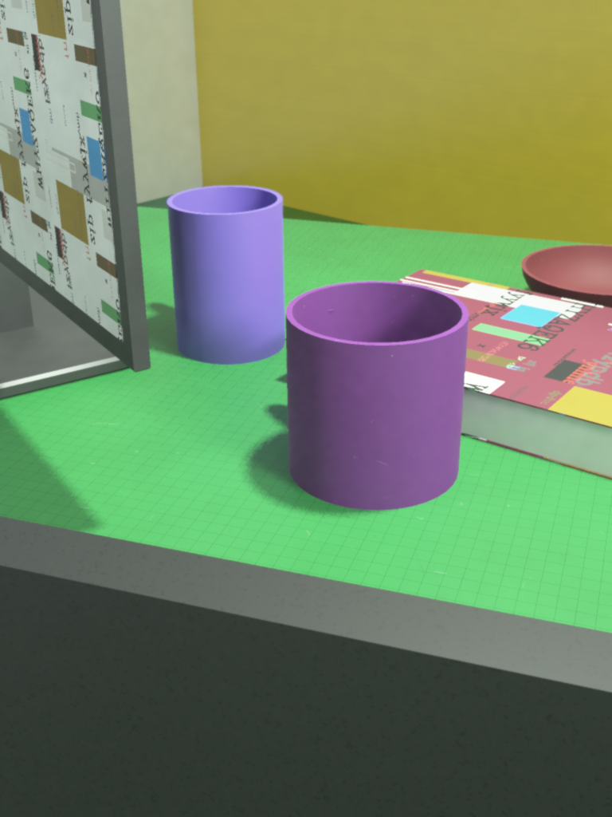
Say whether the spot at [463, 139] is located less than 2000 millimetres from the camera that shot this.
=> no
Of the spot at [44, 33] and the spot at [506, 441], which one is farther from the camera?
=> I think the spot at [506, 441].
From the camera, how far is the mug near [375, 393]?
=> I'd say 455 millimetres.
I'd like the distance from the camera to the spot at [26, 120].
=> 474 millimetres.
How far back from the lens is the spot at [534, 278]?
=> It's roughly 689 millimetres from the lens.
